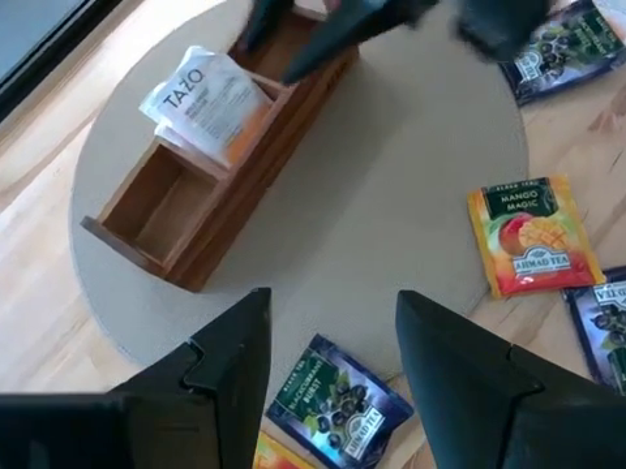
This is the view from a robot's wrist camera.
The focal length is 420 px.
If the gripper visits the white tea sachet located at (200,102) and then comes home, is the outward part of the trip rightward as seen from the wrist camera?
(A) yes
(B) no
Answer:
B
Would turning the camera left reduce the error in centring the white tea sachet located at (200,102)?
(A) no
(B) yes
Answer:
B
